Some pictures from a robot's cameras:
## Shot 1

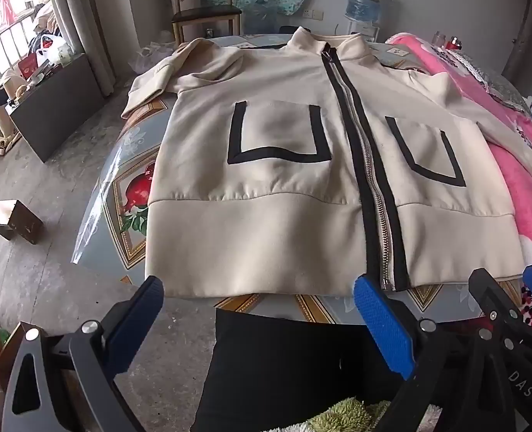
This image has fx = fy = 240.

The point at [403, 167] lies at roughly 0.251 m from the camera.
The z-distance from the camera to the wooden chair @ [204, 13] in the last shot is 0.984 m.
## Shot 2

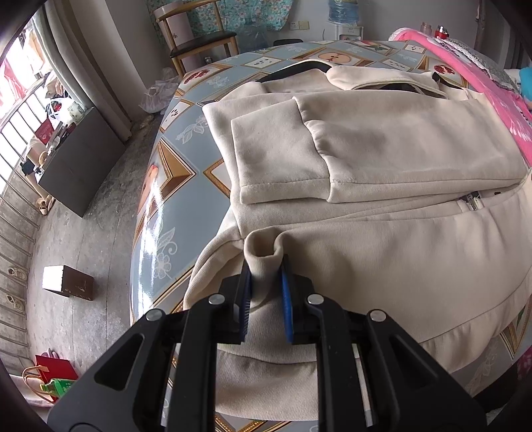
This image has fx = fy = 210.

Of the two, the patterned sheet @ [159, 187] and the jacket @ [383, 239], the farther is the patterned sheet.
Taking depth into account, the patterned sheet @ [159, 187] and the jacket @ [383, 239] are 0.214 m apart.
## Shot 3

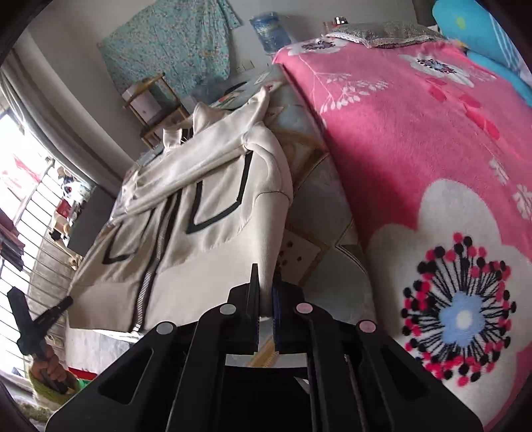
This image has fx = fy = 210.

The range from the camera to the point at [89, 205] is 1.178 m.
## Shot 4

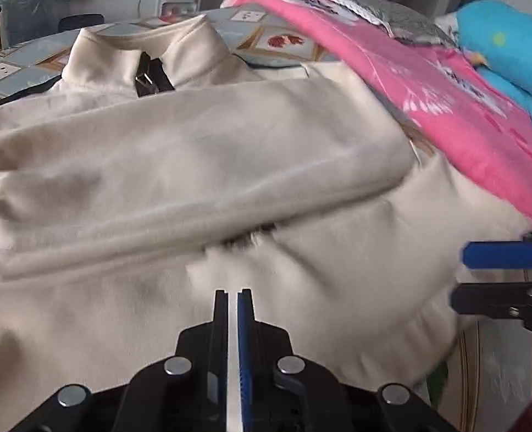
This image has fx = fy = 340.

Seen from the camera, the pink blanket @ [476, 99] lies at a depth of 0.611 m.
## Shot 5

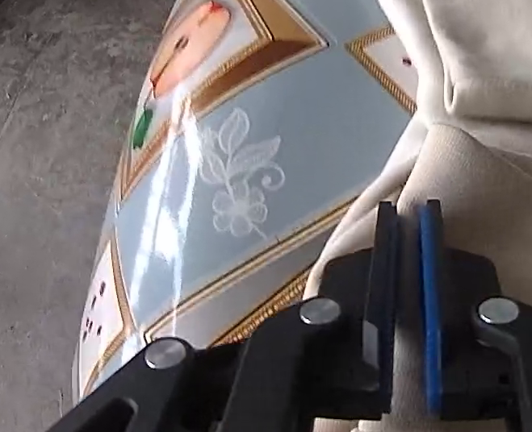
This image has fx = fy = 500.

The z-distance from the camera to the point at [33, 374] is 0.684 m.
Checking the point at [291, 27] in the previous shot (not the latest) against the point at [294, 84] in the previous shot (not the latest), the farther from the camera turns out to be the point at [291, 27] in the previous shot (not the latest).
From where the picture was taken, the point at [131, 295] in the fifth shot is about 0.197 m away.
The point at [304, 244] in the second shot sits 0.119 m from the camera.
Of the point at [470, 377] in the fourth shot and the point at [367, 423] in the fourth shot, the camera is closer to the point at [367, 423] in the fourth shot.
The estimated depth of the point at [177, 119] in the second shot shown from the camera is 0.264 m.
